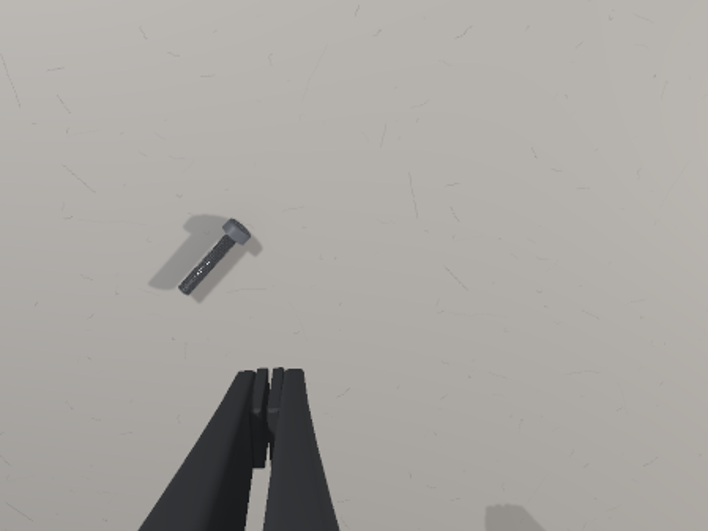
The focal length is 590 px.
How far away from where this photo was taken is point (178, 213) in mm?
239

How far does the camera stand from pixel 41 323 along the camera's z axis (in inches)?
9.68

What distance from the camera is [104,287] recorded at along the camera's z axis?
24.5 cm

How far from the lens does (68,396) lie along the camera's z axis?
25.7 cm

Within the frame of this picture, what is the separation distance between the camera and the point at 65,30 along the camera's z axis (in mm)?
213

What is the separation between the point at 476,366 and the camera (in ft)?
0.912

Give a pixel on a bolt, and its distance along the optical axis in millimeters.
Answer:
[215, 254], 238 millimeters

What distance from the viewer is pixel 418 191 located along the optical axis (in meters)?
0.249
